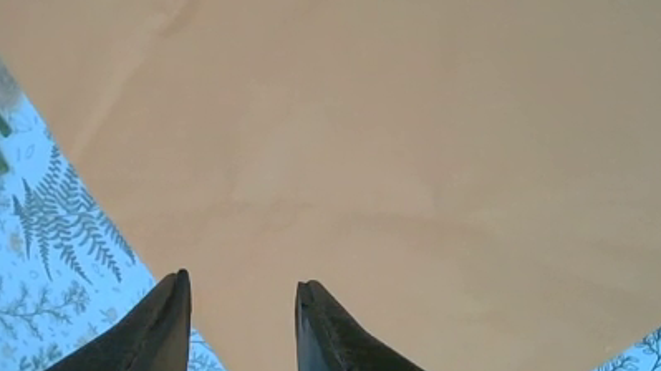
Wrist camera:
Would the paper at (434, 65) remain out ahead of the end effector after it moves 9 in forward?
no
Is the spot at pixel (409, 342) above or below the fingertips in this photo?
below
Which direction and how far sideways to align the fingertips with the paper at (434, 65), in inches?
3.4 in to the right
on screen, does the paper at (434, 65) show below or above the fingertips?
above
